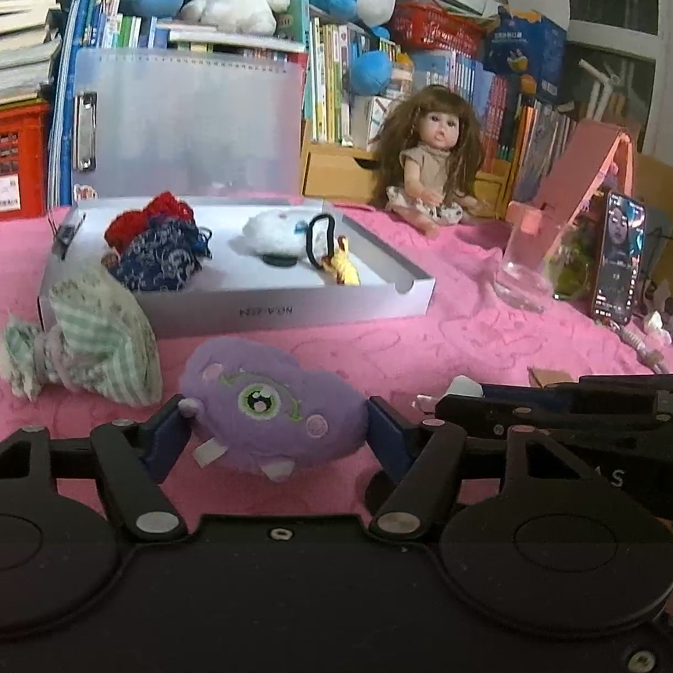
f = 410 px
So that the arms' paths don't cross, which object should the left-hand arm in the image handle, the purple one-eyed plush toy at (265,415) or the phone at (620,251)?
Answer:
The purple one-eyed plush toy.
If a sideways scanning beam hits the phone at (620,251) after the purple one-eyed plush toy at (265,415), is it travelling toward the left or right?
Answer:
Right.
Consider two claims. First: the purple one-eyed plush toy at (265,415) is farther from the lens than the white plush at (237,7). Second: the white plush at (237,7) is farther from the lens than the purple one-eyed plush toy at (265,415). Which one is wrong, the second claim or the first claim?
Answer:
The first claim.
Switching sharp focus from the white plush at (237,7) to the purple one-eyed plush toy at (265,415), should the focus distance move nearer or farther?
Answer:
Nearer.
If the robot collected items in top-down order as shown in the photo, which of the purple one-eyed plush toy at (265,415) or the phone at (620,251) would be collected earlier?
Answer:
The phone.
